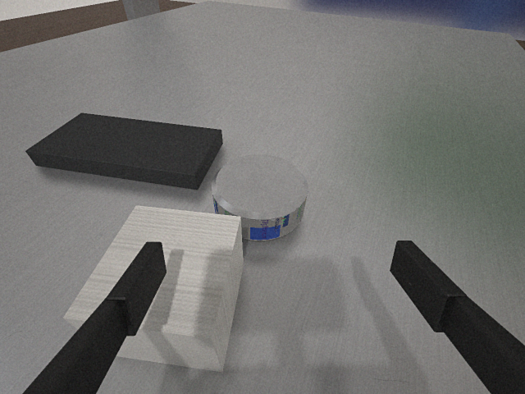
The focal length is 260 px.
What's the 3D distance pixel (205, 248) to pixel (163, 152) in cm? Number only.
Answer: 16.8
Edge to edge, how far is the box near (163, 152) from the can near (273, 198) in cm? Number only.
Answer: 2.5
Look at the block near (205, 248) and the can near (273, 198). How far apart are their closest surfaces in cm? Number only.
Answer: 2.2
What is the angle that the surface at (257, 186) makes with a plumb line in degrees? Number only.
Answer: 90
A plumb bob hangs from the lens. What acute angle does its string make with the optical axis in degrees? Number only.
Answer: 46
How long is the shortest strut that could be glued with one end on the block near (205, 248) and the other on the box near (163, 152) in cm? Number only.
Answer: 7.9
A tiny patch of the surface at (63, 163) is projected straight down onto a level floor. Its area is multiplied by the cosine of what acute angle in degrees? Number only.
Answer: 90
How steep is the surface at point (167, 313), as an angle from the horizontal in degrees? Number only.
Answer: 0
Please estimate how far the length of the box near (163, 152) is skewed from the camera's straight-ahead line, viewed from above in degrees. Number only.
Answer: 80
